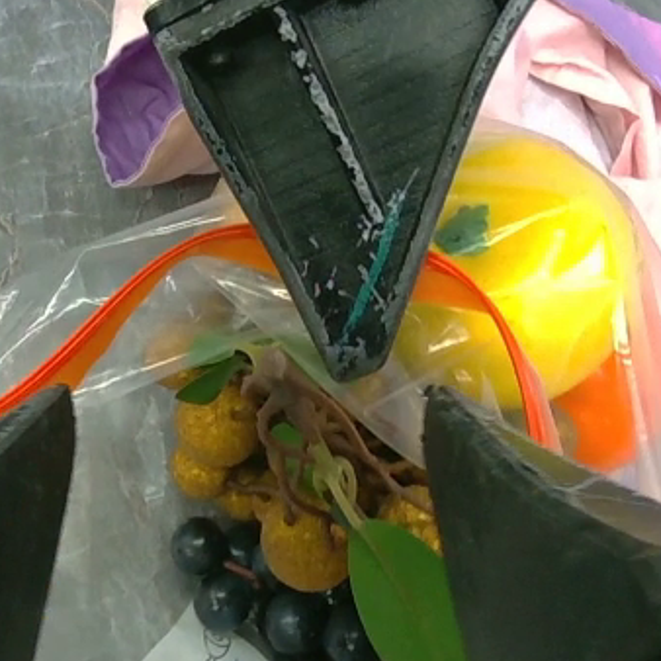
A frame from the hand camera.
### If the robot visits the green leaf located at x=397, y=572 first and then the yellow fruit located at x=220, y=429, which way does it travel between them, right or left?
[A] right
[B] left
[B] left

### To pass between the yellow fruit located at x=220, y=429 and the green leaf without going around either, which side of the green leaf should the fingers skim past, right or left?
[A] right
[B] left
[B] left

